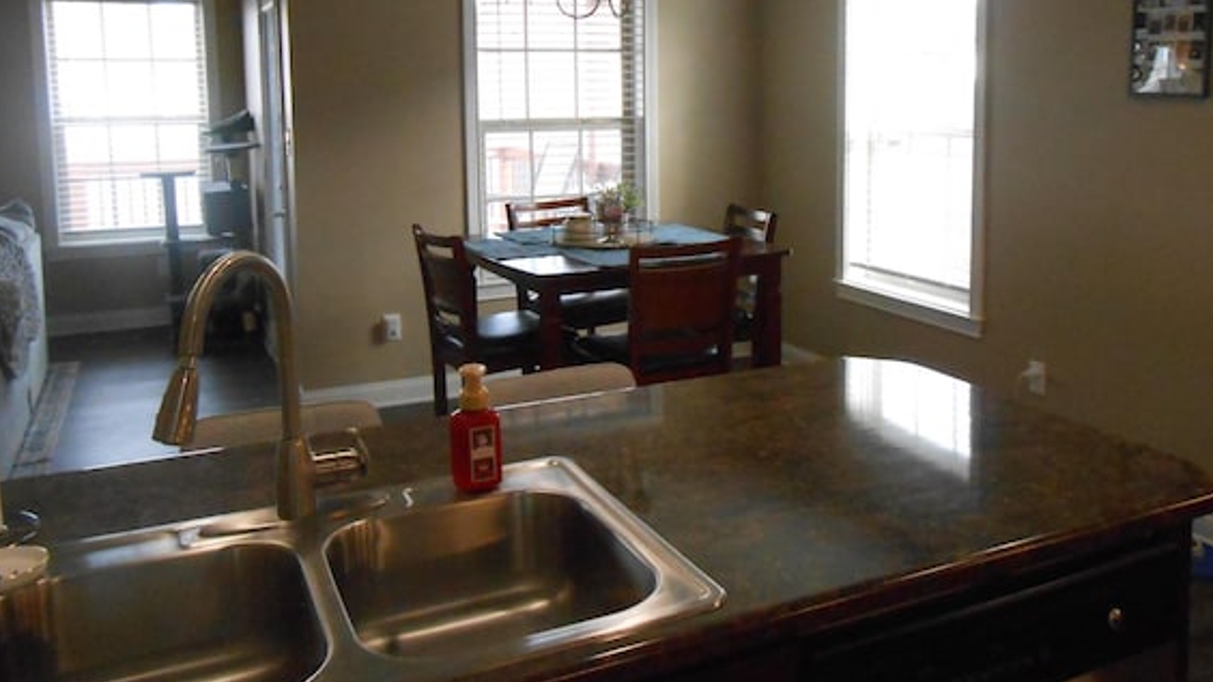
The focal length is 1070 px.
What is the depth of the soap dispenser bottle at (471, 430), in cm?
149.4
